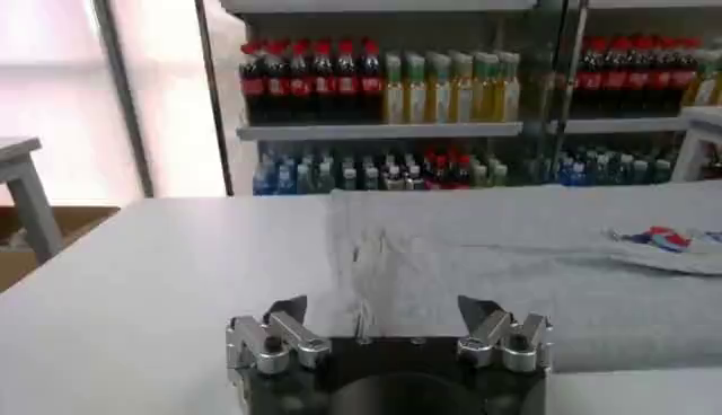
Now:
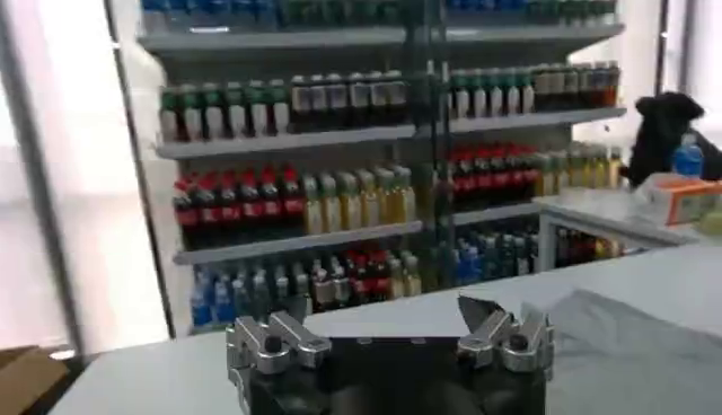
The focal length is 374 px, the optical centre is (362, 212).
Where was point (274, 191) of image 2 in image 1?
[351, 65]
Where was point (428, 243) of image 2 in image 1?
[525, 150]
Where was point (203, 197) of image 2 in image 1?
[271, 65]
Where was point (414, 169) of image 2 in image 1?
[524, 56]
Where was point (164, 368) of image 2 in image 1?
[201, 224]
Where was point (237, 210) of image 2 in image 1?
[308, 84]
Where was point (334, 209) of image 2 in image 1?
[419, 95]
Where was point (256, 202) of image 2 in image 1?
[330, 77]
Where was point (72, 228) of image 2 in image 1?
[145, 97]
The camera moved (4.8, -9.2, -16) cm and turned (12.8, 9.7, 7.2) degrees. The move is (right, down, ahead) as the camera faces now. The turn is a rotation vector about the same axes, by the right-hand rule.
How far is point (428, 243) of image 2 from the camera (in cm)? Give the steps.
Same point in image 1: (525, 150)
Lens distortion: small
Without the rotation = (525, 150) rotated by (-12.8, -9.7, -7.2) degrees = (449, 220)
Disparity in y = 220 − 243 = -23 px
Pixels from centre = 220 − 212 = 8 px
Depth = (focal length × move down − pixels from centre × move ahead) ÷ disparity = (374 × (-9.2) − 8 × (-16)) ÷ (-23) = (-3440.8 − (-128)) ÷ (-23) = -3312.8 ÷ (-23) = 144.0 cm
